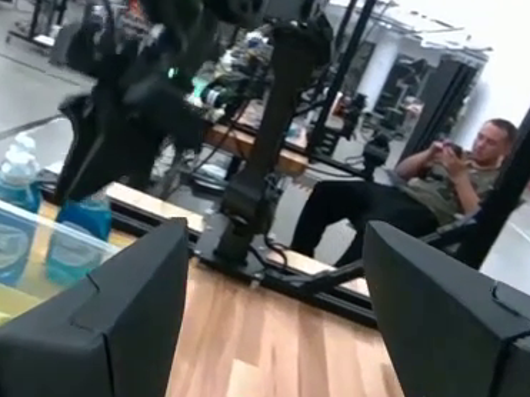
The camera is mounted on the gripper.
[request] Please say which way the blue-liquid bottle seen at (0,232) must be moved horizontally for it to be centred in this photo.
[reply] Right
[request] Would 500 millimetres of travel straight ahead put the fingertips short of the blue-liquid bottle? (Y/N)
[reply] N
